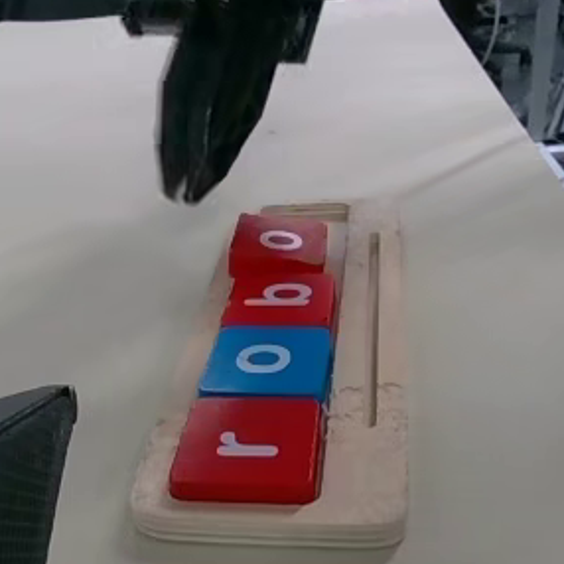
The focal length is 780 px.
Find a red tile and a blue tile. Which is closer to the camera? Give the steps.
Red tile: at (249, 448), depth ~ 17.3 cm
Blue tile: at (257, 363), depth ~ 20.0 cm
Depths: 17.3 < 20.0
Answer: red tile
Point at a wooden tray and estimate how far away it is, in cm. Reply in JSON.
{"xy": [357, 511], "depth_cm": 16.1}
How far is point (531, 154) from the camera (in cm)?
34.1
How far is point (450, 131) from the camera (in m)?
0.38
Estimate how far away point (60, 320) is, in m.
0.25
